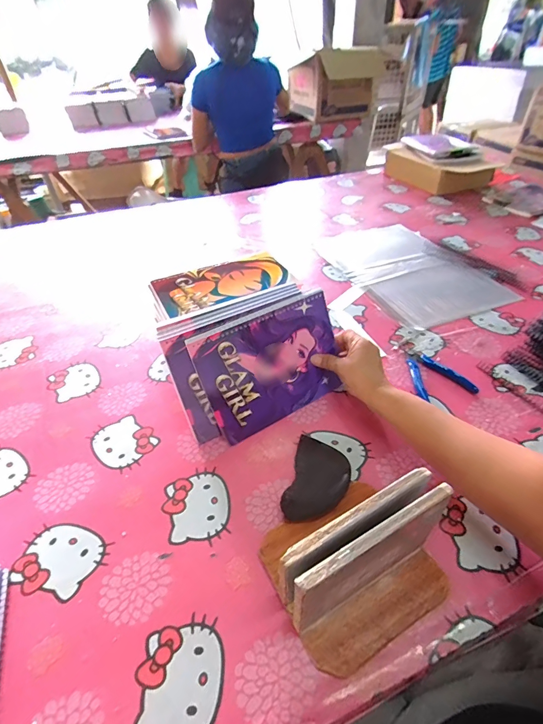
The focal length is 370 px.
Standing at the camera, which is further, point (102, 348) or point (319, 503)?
point (102, 348)

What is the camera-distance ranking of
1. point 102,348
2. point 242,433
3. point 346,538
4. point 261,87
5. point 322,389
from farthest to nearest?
point 261,87 → point 102,348 → point 322,389 → point 242,433 → point 346,538

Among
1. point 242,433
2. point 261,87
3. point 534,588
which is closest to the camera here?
point 534,588

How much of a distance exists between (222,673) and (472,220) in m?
1.07

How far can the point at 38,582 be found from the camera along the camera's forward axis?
37.5 cm

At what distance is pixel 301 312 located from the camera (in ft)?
1.66

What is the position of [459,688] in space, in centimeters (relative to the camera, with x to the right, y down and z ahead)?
(18.9, 33.0, 37.7)

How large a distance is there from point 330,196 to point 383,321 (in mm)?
713

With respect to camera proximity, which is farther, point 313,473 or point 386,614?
point 313,473

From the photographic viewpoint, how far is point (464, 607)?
34.7 cm

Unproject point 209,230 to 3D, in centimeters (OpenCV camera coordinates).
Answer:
(-15.8, -33.6, 95.4)

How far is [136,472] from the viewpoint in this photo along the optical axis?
18.19 inches

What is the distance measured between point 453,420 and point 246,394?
251 mm

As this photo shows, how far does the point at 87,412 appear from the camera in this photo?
536mm

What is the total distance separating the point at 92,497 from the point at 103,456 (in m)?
0.06

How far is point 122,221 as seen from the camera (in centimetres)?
106.8

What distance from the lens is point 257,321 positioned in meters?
0.48

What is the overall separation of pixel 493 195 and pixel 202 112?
1241 mm

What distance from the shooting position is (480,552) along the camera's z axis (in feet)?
1.25

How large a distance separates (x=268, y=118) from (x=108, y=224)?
3.366ft

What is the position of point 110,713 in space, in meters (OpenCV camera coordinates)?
(-0.131, 0.285, 0.303)

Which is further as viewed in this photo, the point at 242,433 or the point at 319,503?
the point at 242,433

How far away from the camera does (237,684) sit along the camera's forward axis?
1.027ft
